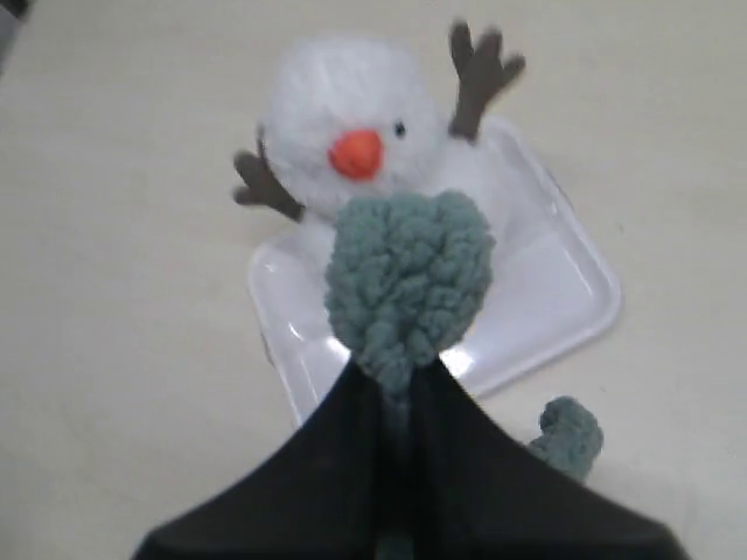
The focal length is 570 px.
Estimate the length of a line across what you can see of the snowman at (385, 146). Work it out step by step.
Physical size ~ 17.8 cm
Edges: (235, 164), (479, 135)
Size in the image = sqrt((479 - 235)**2 + (164 - 135)**2) = 246 px
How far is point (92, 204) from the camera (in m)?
0.619
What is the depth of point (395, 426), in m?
0.106
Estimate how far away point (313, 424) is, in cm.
8.5
